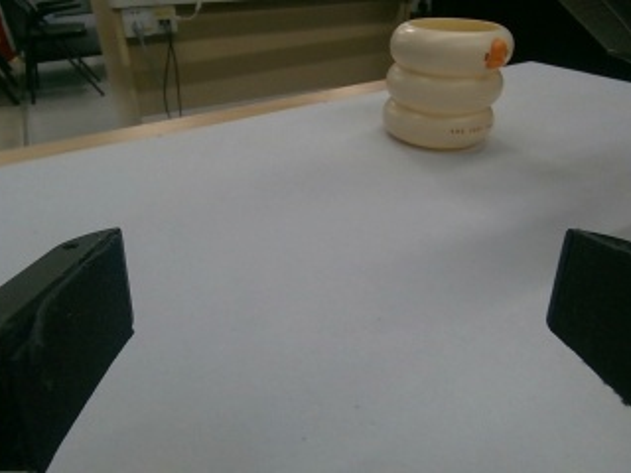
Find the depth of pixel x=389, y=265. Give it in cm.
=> 26cm
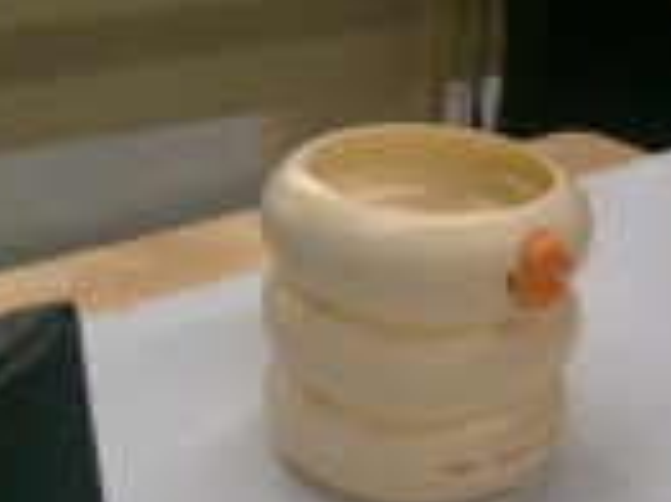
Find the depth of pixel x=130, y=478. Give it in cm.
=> 37cm
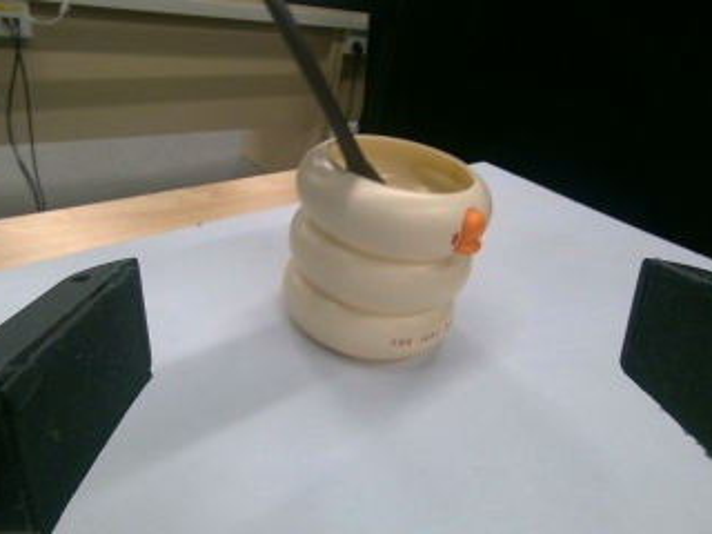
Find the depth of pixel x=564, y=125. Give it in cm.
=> 120cm
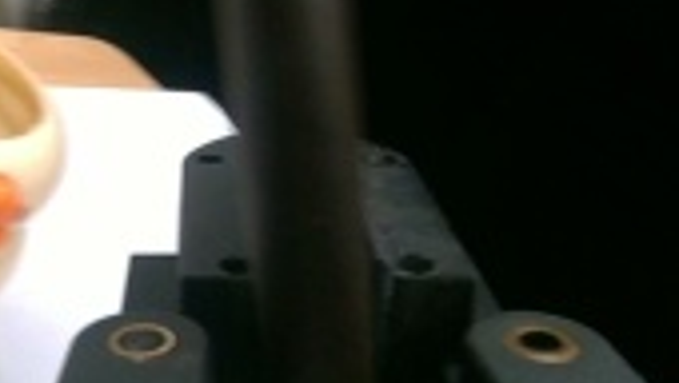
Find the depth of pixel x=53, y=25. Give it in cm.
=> 153cm
